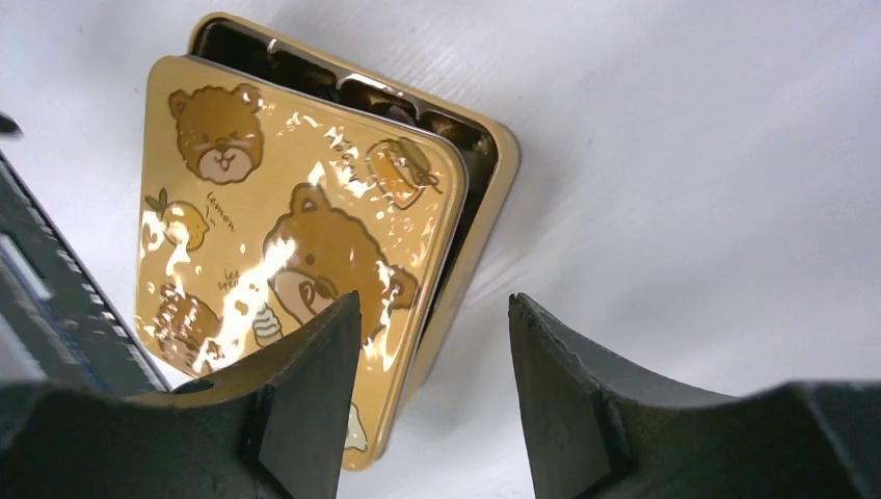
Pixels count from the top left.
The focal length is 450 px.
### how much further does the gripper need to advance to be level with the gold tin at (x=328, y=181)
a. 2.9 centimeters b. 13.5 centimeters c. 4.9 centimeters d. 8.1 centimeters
d. 8.1 centimeters

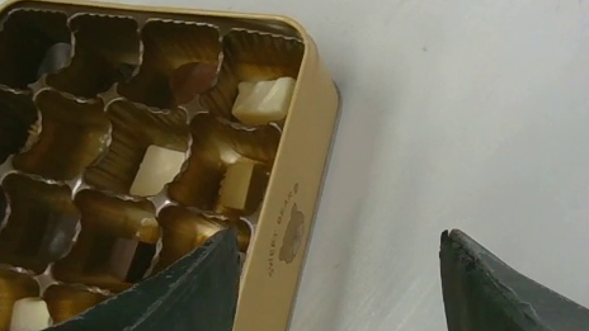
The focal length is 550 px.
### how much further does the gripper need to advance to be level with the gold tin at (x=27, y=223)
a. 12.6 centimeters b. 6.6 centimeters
b. 6.6 centimeters

